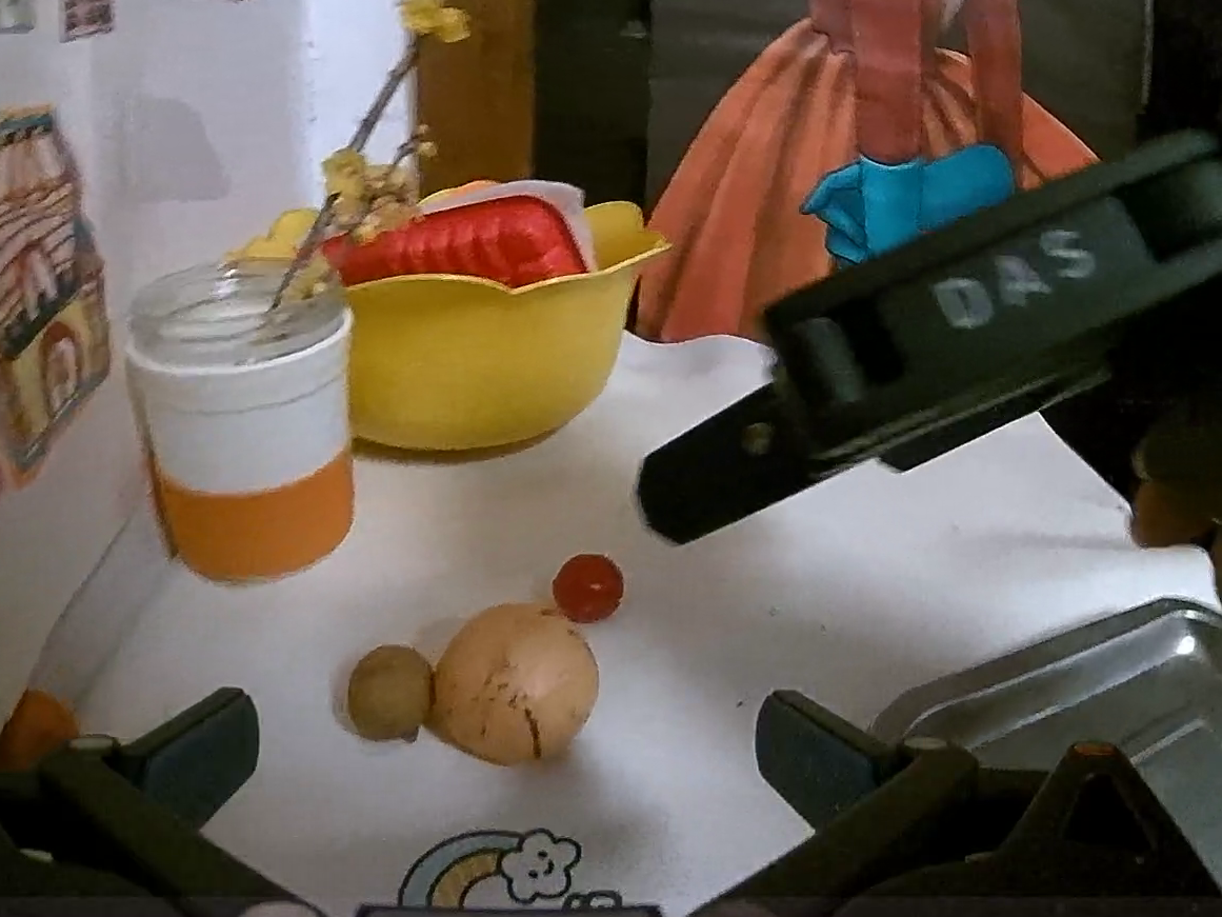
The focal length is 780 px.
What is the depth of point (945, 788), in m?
0.079
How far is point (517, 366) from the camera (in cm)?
32.7
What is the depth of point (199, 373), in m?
0.234
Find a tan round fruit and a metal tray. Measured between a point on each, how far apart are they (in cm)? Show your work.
Tan round fruit: pixel (514, 677), depth: about 20.3 cm
Metal tray: pixel (1134, 681), depth: about 21.7 cm
Offset across the image: about 23.4 cm
Depth offset = 21.7 - 20.3 = 1.4 cm
Total distance = sqrt(offset across the image^2 + depth offset^2) = sqrt(23.4^2 + 1.4^2) = 23.4 cm
